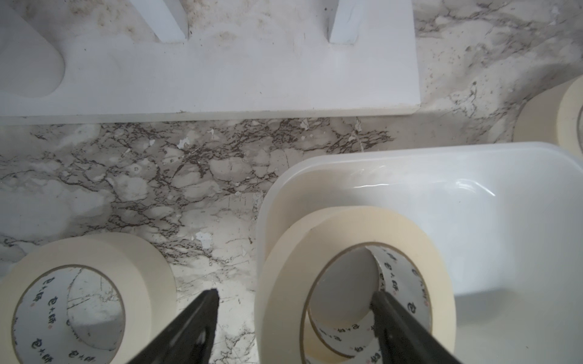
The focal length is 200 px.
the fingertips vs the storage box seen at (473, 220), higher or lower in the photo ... lower
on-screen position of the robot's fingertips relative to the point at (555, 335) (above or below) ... above
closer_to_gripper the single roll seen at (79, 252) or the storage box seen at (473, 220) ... the single roll
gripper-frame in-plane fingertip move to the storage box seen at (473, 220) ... 17.6 cm to the right / 3.2 cm down
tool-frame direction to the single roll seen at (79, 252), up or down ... down
